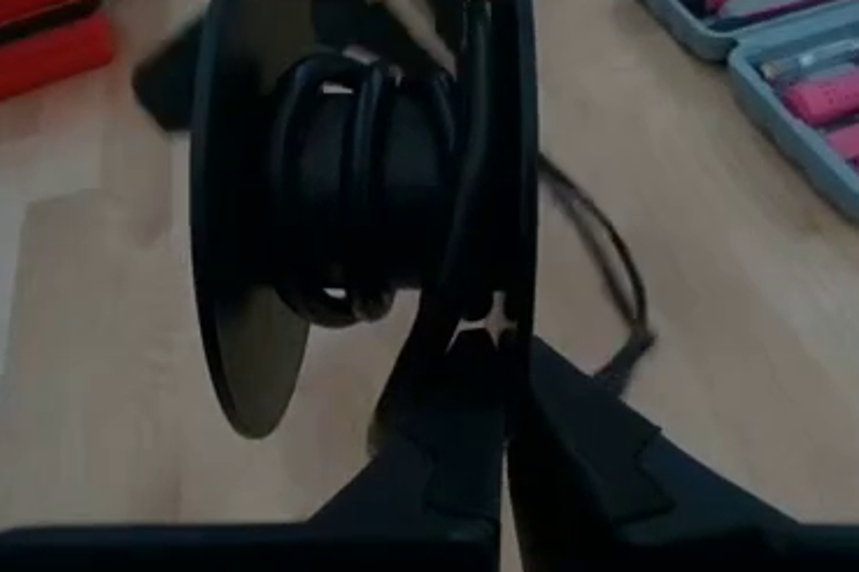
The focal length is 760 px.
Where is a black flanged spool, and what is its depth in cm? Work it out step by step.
Location: (361, 201)
Endpoints: (192, 187), (534, 187)
Apparent size = 534 − 192 = 342 px
Real size ≈ 4.2 cm
Distance from the camera = focal length × real size / apparent size = 760 × 4.2 / 342 = 9.3 cm
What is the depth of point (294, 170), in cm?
10.5
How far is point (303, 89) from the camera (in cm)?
10.8
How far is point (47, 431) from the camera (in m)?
0.334
